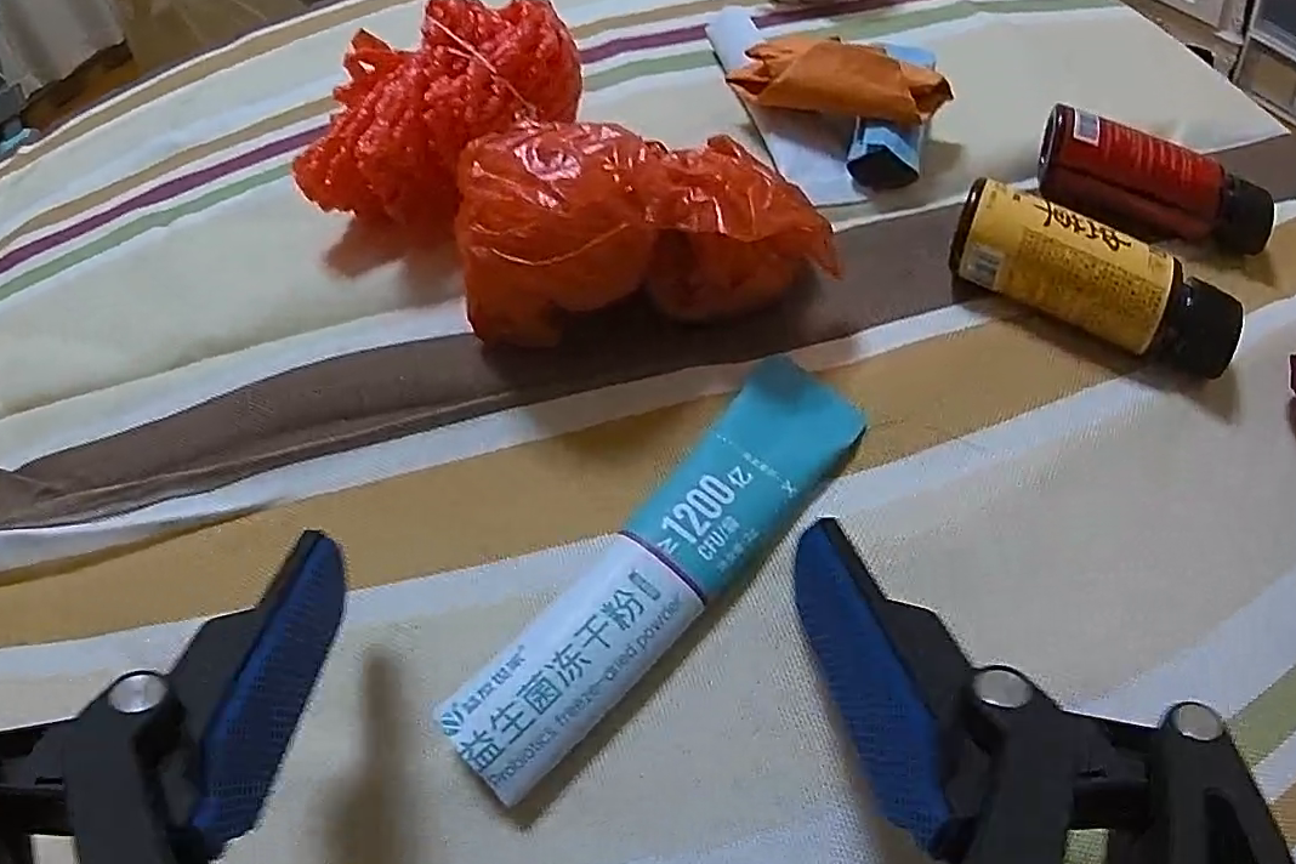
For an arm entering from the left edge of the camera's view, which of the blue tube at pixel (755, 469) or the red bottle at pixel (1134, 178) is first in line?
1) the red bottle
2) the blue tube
2) the blue tube
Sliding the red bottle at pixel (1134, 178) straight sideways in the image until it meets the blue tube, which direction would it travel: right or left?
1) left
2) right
1) left
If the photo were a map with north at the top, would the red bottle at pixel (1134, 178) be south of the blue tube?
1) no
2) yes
1) no
